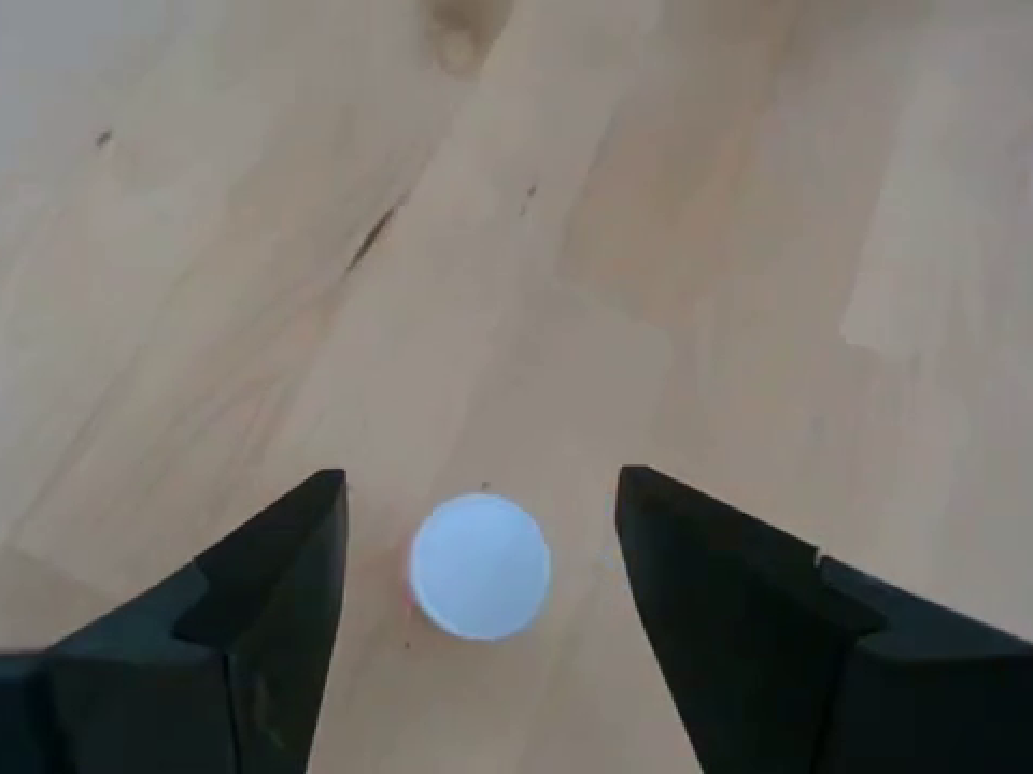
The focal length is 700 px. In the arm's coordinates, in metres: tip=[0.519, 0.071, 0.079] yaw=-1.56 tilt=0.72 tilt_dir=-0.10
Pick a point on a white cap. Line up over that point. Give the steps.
White cap: at (480, 564)
Spot straight below the gripper: (479, 524)
Gap right in the image ≈ 0.000 m
Gap up in the image ≈ -0.008 m
Image right, in the arm's axes = (cos(yaw), sin(yaw)) = (cos(-1.56), sin(-1.56)) = (0.011, -1.000)
Image up, in the arm's axes = (-sin(yaw), cos(yaw)) = (1.000, 0.011)
Move = gap right · image right + gap up · image up = 0.000 · (0.011, -1.000) + (-0.008) · (1.000, 0.011) = (-0.008, 0.000) m
New position = tip + move = (0.519, 0.071) + (-0.008, 0.000) = (0.511, 0.071) m
Distance to move = √((-0.008)² + 0.000²) = 0.008 m
Lined up before the move (within 0.02 m)? 0.008 < 0.02, so yes
